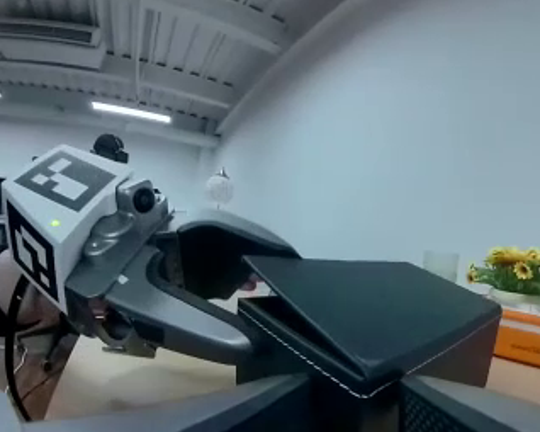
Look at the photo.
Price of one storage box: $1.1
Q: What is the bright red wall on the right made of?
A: The wall on the right isn't bright red; it's a plain pale colour, and its material isn't clear.
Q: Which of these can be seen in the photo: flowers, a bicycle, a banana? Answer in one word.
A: Flowers
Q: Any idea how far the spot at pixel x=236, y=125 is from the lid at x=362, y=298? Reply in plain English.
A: Straight-line distance, the spot at pixel x=236, y=125 to the lid at x=362, y=298: 3.50 m.
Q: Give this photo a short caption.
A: Robot gripper at a black box
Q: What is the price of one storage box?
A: $1.1
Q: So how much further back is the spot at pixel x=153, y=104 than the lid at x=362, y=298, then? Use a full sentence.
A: The depth offset of the spot at pixel x=153, y=104 relative to the lid at x=362, y=298 is 3.90 m.
